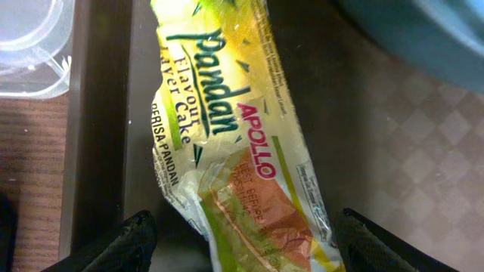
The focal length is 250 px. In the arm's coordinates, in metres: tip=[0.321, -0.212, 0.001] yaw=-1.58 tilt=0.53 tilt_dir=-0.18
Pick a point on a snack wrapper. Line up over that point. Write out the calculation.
Snack wrapper: pixel (236, 177)
Going straight down, the gripper lands at: (241, 223)
Offset right in the picture ≈ -0.003 m
Offset up in the picture ≈ 0.019 m
Picture right, in the arm's axes = (cos(yaw), sin(yaw)) = (cos(-1.58), sin(-1.58)) = (-0.009, -1.000)
Picture up, in the arm's axes = (-sin(yaw), cos(yaw)) = (1.000, -0.009)
Move = offset right × picture right + offset up × picture up = -0.003 × (-0.009, -1.000) + 0.019 × (1.000, -0.009) = (0.019, 0.003) m
Goal = tip + move = (0.321, -0.212) + (0.019, 0.003) = (0.340, -0.209) m
Distance to move = √(0.019² + 0.003²) = 0.019 m
Already lined up (within 0.02 m)? 0.019 < 0.02, so yes
